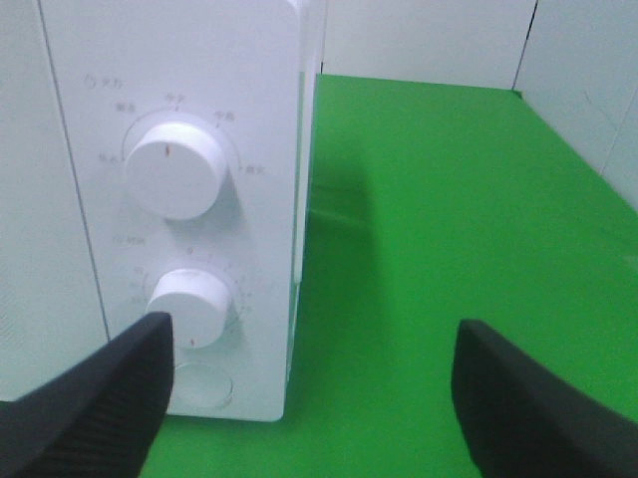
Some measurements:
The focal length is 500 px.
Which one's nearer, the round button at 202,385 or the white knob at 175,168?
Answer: The white knob.
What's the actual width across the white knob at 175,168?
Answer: 4 cm.
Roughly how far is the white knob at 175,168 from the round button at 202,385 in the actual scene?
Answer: 14 cm.
